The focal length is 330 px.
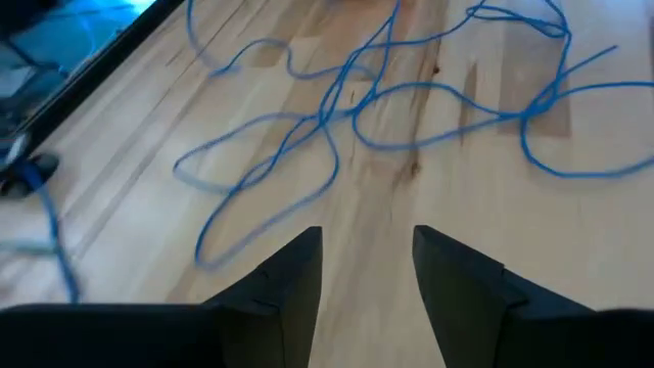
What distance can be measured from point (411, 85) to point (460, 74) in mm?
40

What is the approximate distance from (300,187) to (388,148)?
0.07m

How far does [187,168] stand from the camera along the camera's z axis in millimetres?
294

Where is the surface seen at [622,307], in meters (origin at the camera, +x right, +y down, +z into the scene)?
(0.136, 0.056, 0.152)

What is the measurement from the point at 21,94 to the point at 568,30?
3.37 m

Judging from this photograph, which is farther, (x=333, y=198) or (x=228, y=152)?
(x=228, y=152)

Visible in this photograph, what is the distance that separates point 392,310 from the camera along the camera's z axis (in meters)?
0.18

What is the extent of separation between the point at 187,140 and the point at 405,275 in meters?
0.24

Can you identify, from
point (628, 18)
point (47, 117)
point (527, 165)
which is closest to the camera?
point (527, 165)

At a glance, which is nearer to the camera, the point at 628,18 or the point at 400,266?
the point at 400,266

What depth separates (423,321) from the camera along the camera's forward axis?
171mm

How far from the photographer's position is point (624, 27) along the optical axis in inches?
9.99

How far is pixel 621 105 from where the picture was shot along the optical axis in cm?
21.4

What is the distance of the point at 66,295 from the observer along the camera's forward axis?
243 mm

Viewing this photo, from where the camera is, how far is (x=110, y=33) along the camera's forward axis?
2.90 m

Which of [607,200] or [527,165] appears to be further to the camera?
[527,165]

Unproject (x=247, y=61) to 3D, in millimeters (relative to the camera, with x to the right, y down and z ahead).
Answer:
(-94, -144, 377)

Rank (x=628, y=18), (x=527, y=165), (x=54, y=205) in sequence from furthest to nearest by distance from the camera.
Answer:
(x=54, y=205), (x=628, y=18), (x=527, y=165)

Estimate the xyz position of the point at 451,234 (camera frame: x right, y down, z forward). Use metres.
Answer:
(0.071, 0.028, 0.194)

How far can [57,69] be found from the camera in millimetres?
2640

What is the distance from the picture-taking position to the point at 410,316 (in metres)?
0.17

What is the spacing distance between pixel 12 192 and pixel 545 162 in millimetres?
479

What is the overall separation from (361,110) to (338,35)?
13.0cm
